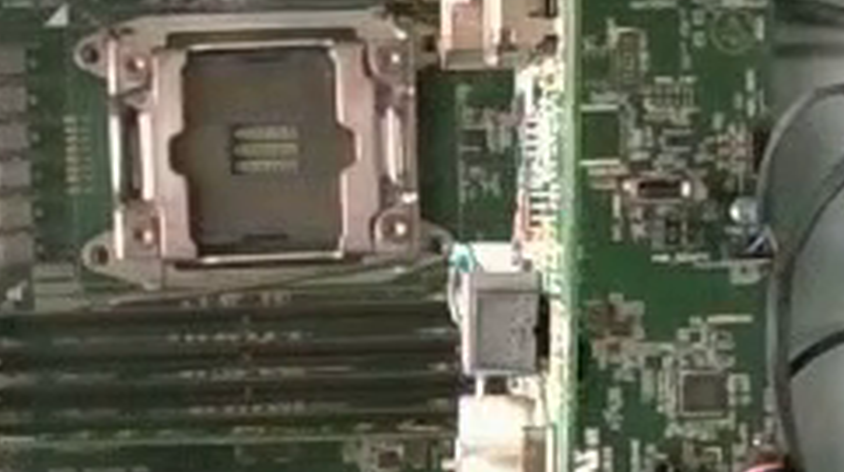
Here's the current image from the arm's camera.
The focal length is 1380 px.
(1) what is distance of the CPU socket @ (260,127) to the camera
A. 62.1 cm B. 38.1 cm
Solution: B.
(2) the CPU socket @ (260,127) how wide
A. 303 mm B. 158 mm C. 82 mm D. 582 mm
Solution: C.
